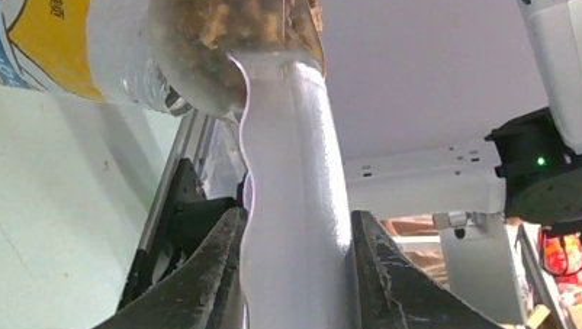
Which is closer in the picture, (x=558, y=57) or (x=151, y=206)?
(x=558, y=57)

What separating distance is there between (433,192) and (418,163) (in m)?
0.032

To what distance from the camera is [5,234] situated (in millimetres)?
413

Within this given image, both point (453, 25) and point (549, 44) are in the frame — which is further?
point (453, 25)

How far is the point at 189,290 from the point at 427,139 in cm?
90.3

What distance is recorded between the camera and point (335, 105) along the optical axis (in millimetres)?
935

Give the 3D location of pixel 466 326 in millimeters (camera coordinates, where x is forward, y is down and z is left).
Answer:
(78, 20, -22)

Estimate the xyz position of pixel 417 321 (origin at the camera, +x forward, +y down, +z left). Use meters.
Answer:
(0.081, 0.020, -0.016)

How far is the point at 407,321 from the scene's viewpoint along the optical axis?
0.081 m

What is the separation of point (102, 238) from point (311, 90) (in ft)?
1.401

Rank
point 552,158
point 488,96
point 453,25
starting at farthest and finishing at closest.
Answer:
point 488,96 > point 453,25 > point 552,158

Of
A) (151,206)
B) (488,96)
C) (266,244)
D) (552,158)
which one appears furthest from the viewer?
(488,96)

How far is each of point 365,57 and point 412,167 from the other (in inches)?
12.82

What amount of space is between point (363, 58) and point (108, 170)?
0.447m

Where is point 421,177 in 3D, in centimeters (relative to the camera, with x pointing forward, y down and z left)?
(58.6, 1.2, -12.4)

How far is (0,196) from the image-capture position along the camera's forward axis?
41.5cm

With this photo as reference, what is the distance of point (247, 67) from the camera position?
0.490 feet

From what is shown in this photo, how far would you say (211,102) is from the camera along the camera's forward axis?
159mm

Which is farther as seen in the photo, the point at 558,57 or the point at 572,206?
the point at 572,206

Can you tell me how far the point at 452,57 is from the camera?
87.5cm

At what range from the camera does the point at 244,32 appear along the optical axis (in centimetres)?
15.2

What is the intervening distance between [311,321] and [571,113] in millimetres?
465

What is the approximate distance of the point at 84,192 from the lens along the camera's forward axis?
1.702 ft
